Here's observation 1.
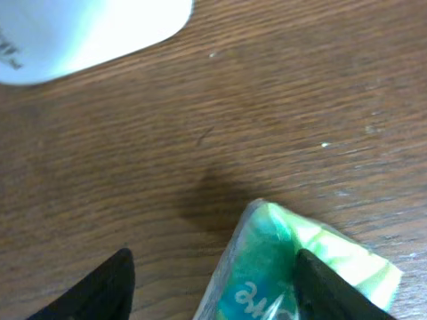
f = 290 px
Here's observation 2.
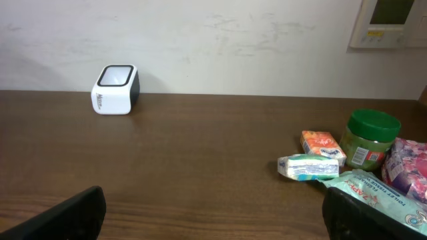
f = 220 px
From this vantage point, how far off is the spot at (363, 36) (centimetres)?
52.8 cm
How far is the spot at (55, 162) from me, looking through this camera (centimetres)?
36.7 cm
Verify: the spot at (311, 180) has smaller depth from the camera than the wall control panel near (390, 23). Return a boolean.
true
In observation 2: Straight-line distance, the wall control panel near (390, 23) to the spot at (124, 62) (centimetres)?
67.6 cm
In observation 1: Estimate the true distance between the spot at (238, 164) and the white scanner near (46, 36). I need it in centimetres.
8.8 cm
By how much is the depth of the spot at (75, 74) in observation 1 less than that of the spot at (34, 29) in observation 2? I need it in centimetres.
43.3 cm
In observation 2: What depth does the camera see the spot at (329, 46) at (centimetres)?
55.0 cm
